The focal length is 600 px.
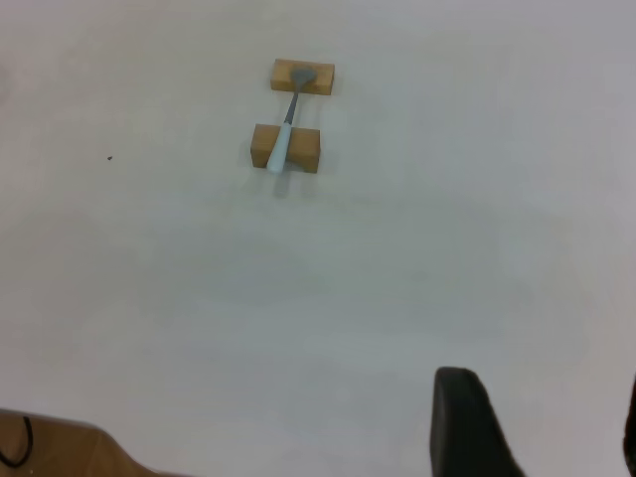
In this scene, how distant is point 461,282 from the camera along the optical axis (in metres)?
0.501

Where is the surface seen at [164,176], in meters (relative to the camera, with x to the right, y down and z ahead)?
(-0.138, -0.063, 0.563)

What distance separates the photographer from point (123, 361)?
1.564 feet

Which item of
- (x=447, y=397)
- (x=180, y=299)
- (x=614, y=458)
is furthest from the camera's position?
(x=180, y=299)

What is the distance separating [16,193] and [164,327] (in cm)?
20.2

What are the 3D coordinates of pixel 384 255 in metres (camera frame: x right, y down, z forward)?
(0.061, 0.010, 0.515)

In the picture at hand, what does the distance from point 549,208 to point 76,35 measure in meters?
0.515

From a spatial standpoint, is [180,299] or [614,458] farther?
[180,299]

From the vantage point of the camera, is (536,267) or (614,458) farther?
(536,267)

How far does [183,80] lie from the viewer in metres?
0.619

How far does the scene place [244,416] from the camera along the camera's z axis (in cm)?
45.2

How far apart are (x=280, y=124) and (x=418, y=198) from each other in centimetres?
15.4

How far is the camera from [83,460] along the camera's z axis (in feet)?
3.738

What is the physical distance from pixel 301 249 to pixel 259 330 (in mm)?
80

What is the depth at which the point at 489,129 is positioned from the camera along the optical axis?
577mm

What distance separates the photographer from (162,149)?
0.578 m

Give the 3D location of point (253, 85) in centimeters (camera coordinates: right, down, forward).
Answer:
(-6.0, -16.0, 61.4)

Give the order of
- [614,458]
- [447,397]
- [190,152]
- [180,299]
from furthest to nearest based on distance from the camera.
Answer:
1. [190,152]
2. [180,299]
3. [614,458]
4. [447,397]

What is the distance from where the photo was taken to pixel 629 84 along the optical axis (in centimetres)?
59.9

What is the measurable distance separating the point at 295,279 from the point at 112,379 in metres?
0.163

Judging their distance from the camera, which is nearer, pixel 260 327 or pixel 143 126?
pixel 260 327

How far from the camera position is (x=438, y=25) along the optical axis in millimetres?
647

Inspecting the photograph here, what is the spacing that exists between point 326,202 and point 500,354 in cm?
19.5
